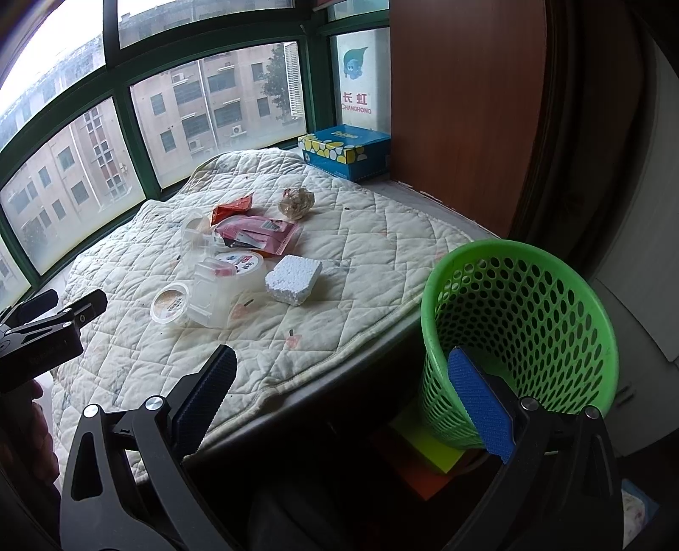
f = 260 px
From the camera, how far is the basket at x=520, y=334 in cm? Just the number. 35.2
Distance from the basket at x=520, y=334 to the point at x=425, y=86 in cm? Just the number. 45.2
Compute the depth of the point at x=425, y=86 in camera coordinates. Report lengths in cm. Just the number. 35.0
Quick one: depth of the point at x=359, y=247 in cm? Just the number. 38.8
The point at x=531, y=221 to the point at x=359, y=247, how far in cm? Just the number. 32.0
Along the viewing direction, how far away is the point at x=185, y=113 in cm? Just the number. 57.2
How far is the point at x=521, y=288 from me, looking through this camera in cm? Just the number. 32.0
Which is nearer to the camera, would you say: the point at x=531, y=221 or the point at x=136, y=380? point at x=136, y=380
